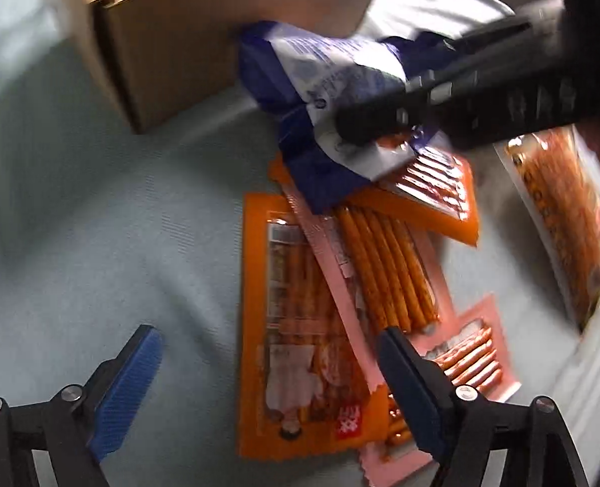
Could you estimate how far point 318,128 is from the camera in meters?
0.117

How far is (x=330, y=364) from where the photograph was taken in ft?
0.387

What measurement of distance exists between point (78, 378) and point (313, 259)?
0.366 feet

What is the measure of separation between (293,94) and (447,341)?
0.429 ft

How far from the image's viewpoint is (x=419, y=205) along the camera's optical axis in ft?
0.428

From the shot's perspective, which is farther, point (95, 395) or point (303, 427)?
point (303, 427)

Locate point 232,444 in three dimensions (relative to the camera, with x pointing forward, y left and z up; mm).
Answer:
(101, 25, -79)

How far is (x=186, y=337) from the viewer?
109 mm

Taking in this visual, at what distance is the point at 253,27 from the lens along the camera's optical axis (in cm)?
11.4

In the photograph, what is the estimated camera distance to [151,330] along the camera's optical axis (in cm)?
9.7

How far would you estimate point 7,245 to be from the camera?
96 mm

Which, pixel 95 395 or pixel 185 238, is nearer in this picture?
pixel 95 395

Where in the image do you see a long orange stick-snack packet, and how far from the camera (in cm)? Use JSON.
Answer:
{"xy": [299, 328], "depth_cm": 11.9}

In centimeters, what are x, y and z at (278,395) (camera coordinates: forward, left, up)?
(11.0, 0.7, -5.9)

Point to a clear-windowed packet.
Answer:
(566, 228)

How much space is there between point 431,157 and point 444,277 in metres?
0.060

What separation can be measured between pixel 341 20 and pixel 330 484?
0.254m

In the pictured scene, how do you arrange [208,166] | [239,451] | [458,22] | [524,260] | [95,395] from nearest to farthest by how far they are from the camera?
[95,395], [239,451], [208,166], [524,260], [458,22]

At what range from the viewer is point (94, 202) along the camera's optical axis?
0.373 ft
